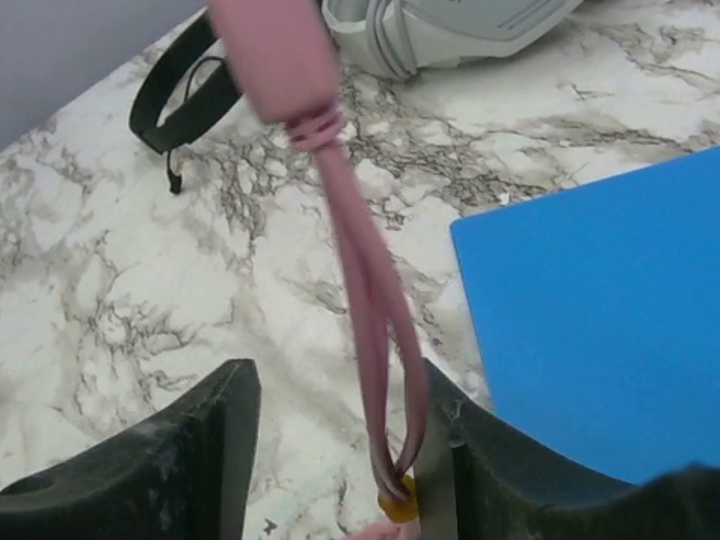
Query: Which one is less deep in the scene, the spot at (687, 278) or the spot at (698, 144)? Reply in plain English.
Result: When the spot at (687, 278) and the spot at (698, 144) are compared by distance to the camera, the closer is the spot at (687, 278).
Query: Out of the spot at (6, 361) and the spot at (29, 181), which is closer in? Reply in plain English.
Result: Checking the spot at (6, 361) against the spot at (29, 181), the one with less depth is the spot at (6, 361).
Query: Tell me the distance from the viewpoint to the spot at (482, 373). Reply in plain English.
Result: Looking through the camera, the spot at (482, 373) is about 25.0 centimeters away.
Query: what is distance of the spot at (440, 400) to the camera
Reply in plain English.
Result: The spot at (440, 400) appears at a camera distance of 10.9 centimeters.
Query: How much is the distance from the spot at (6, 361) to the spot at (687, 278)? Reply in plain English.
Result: The real-world distance between the spot at (6, 361) and the spot at (687, 278) is approximately 38.3 centimeters.
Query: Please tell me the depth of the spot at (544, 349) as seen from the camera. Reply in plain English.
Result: Looking through the camera, the spot at (544, 349) is about 24.2 centimeters away.
